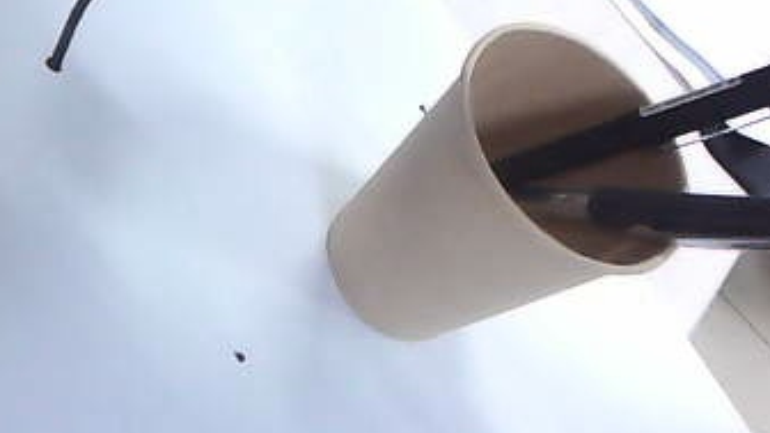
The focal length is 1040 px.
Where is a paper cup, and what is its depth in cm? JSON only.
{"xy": [436, 250], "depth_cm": 28.9}
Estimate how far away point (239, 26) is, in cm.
37.7
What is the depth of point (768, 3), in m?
0.53
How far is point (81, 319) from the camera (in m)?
0.29
